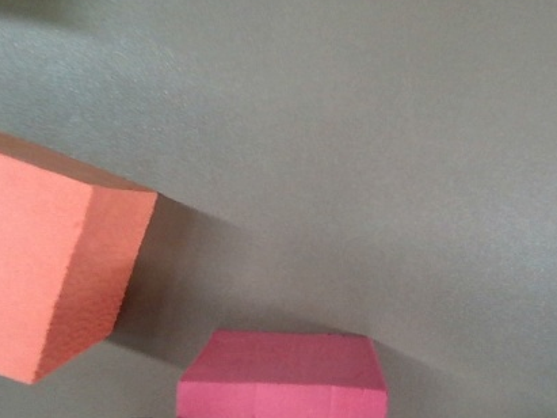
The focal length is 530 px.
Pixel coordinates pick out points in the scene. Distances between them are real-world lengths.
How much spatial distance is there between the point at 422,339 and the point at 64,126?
0.16m

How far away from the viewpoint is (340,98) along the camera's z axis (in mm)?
203

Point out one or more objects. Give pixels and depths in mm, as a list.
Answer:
- loose pink cube (286, 388): 149 mm
- orange-red cube (0, 261): 154 mm

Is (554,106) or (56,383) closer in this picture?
(554,106)

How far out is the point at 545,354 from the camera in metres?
0.20

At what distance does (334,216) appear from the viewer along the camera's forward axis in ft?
0.67

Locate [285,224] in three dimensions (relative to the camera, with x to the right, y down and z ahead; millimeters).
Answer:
(3, 6, 206)

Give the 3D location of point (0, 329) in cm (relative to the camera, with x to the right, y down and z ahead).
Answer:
(-7.7, 3.4, 15.5)

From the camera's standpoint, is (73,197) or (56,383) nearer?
(73,197)

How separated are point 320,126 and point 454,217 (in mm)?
63

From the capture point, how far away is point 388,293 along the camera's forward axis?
20.3cm

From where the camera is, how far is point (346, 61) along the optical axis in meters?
0.20

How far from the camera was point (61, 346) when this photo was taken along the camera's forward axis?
6.61 inches

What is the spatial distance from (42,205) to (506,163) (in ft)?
0.53

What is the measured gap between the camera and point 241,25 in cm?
20.5

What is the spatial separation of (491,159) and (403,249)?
0.160ft

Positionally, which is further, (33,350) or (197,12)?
(197,12)

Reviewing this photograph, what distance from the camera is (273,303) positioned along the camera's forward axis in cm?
20.7
